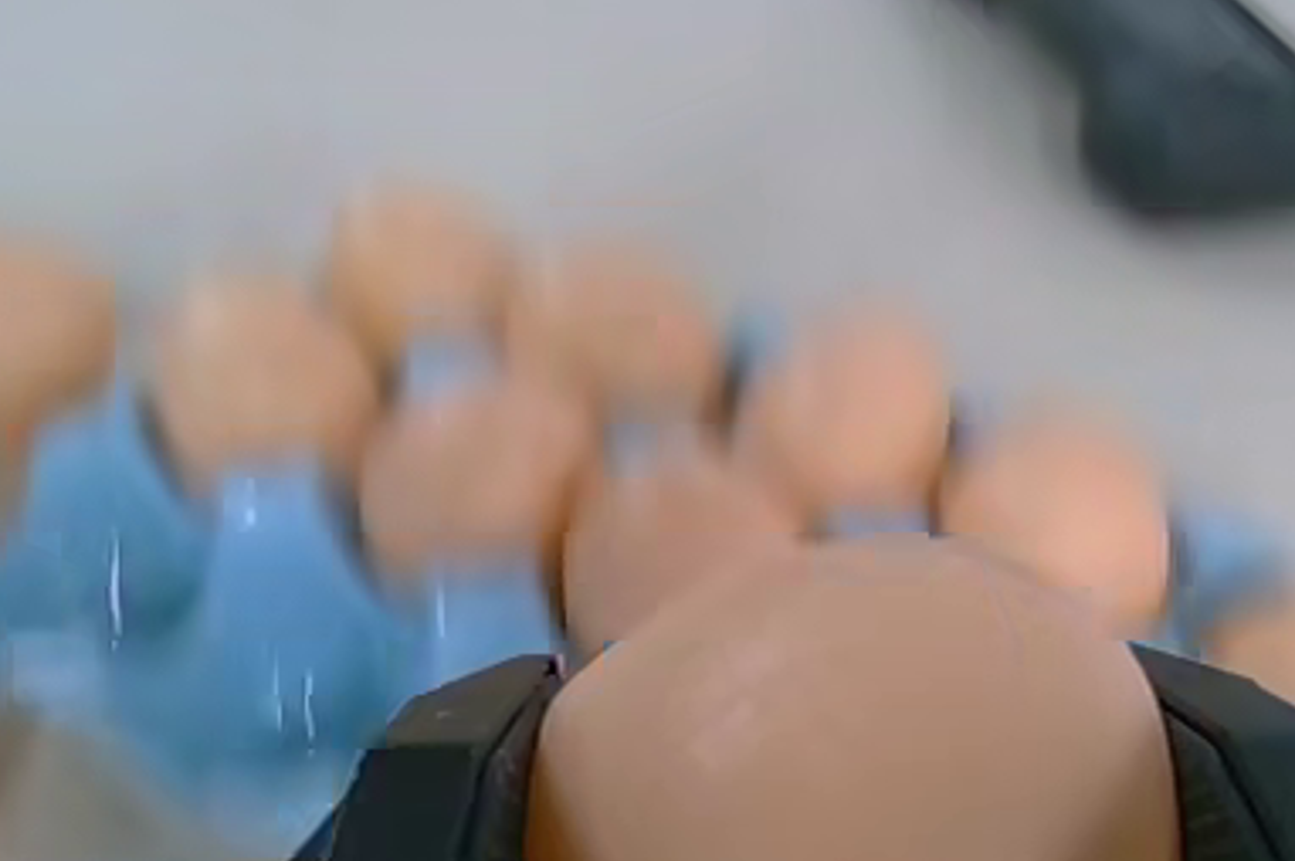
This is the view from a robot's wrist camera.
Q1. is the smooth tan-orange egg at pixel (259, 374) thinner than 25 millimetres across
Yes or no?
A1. no

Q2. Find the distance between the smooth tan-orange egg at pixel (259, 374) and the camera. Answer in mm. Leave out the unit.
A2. 241

